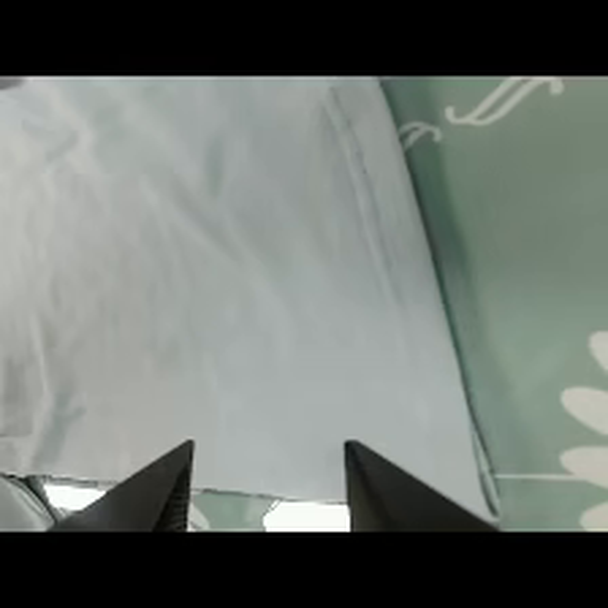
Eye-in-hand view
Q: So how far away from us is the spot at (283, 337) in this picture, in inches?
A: Approximately 10.2 in.
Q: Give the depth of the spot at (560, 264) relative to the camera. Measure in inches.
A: It's roughly 7.0 in from the lens.
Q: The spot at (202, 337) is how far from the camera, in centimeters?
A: The depth is 29.4 cm.
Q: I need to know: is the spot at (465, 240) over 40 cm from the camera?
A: No.
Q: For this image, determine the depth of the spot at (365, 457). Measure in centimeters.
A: I'd estimate 17.9 cm.
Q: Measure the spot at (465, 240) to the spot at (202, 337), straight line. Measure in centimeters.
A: Straight line: 14.0 cm.
